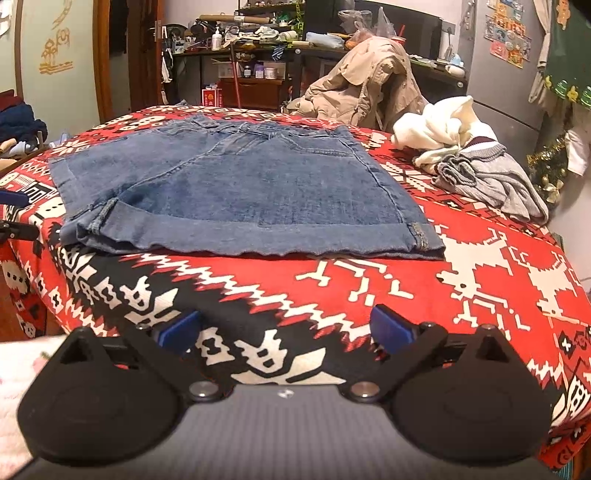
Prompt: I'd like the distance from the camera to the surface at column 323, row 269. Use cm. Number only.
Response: 18.0

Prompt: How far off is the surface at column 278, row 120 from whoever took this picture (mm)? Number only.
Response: 534

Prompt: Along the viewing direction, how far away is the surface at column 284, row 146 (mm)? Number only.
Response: 353

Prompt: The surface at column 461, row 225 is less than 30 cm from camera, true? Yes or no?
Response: Yes

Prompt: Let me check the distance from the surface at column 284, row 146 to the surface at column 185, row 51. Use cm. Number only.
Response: 230.0

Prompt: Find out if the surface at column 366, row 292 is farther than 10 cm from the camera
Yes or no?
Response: Yes

